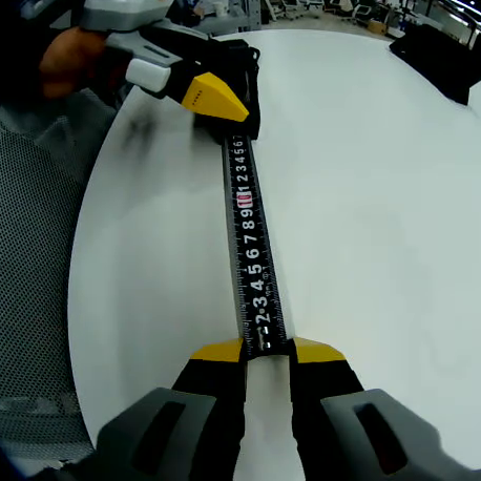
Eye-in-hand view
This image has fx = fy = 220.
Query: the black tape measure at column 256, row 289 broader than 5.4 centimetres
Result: Nope
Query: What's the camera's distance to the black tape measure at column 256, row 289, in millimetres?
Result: Approximately 124 millimetres.
